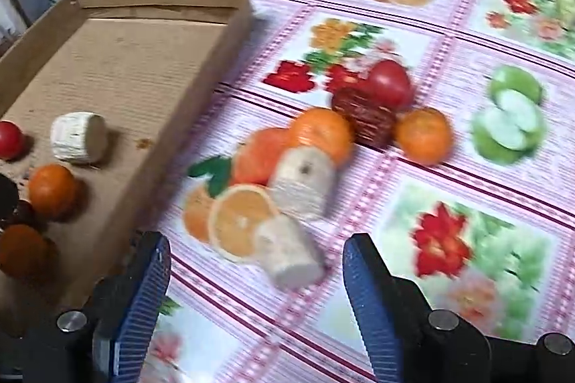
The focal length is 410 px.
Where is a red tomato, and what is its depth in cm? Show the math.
Pixel: (385, 84)
Edge pixels: (370, 69), (411, 100)
Apparent size = √((411 − 370)² + (100 − 69)²) = 51 px
Real size ≈ 3.1 cm
Distance = focal length × real size / apparent size = 410 × 3.1 / 51 = 24.9 cm
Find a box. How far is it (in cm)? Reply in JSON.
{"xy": [140, 57], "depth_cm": 33.8}
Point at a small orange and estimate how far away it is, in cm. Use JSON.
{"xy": [51, 187], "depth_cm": 22.9}
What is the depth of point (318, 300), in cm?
18.5
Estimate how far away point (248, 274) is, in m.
0.202
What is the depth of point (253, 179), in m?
0.240
